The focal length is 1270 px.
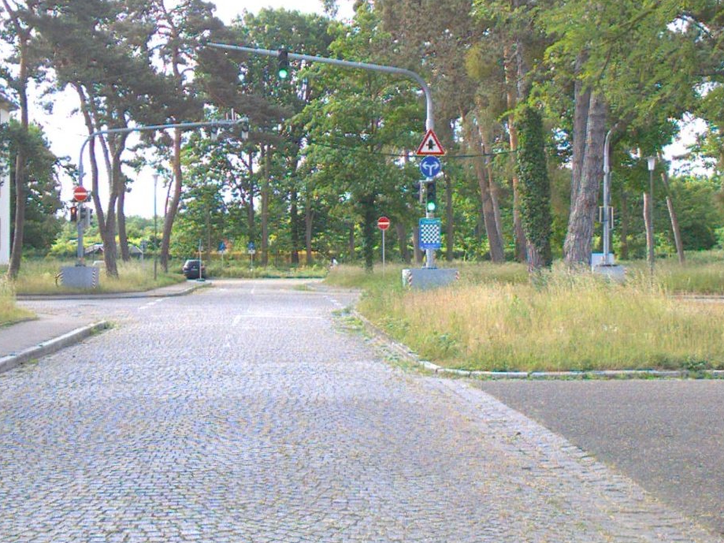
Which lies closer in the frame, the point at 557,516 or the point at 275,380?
the point at 557,516

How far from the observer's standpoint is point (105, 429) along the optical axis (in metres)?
11.1

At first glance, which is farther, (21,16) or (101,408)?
(21,16)

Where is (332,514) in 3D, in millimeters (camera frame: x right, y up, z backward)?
(-176, -1380, -7601)

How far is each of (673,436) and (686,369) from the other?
624 cm

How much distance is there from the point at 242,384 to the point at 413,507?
7.40m

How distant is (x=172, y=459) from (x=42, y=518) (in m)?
2.07

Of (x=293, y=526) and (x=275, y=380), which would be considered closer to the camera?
(x=293, y=526)

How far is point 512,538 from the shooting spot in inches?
283

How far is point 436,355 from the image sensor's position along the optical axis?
63.8 feet

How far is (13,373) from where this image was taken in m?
17.5

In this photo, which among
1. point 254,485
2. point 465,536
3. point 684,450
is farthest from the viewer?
point 684,450

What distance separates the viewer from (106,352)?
2116 centimetres

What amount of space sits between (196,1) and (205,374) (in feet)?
214

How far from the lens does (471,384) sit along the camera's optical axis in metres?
16.2

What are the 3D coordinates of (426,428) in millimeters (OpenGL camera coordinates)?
(584, -1353, -11589)

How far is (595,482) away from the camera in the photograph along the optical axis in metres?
9.24

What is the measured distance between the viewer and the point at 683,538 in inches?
293

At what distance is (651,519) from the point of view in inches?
313

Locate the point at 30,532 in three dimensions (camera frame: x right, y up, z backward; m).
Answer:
(-1.85, -1.39, -7.03)

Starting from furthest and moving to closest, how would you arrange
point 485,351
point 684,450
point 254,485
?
point 485,351 → point 684,450 → point 254,485

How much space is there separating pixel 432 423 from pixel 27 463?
160 inches

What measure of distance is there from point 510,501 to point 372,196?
59194mm
